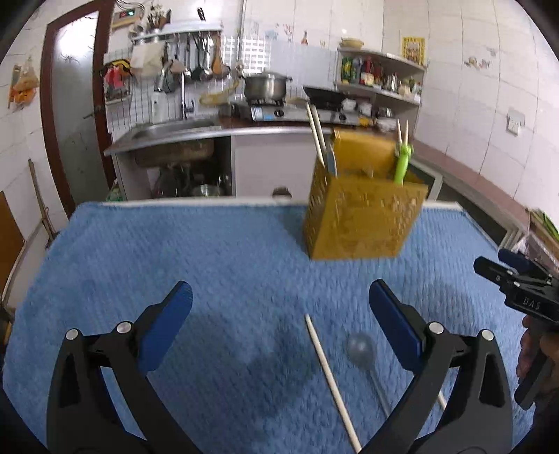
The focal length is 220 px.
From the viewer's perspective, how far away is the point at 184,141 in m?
0.908

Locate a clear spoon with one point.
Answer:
(360, 349)

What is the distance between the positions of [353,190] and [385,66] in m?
1.928

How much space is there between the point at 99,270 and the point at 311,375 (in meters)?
0.314

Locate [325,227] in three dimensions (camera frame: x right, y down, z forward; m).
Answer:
(0.058, 0.006, 0.267)

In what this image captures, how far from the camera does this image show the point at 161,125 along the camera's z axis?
3.483ft

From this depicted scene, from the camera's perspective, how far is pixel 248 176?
1.143 meters

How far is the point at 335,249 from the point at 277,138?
92.1cm

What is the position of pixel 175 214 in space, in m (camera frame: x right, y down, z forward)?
(-0.188, -0.014, 0.358)

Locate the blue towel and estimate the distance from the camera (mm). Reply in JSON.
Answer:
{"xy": [175, 251], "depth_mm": 287}

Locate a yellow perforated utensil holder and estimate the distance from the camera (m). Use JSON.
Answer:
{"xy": [363, 217], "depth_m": 0.261}

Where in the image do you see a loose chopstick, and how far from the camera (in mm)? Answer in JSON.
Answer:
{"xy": [330, 374], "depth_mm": 169}

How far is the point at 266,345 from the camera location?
0.642 feet

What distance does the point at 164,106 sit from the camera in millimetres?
1107

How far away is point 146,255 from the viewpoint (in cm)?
27.4

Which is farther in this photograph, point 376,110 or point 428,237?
point 376,110

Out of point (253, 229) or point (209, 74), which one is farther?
point (209, 74)

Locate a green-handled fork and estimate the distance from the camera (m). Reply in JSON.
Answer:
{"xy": [402, 164], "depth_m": 0.281}

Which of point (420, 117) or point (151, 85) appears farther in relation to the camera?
point (420, 117)

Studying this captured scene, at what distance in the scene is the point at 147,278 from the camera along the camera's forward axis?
24.2 cm

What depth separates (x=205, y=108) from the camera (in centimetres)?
124.4

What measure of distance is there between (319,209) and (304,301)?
11.5 centimetres
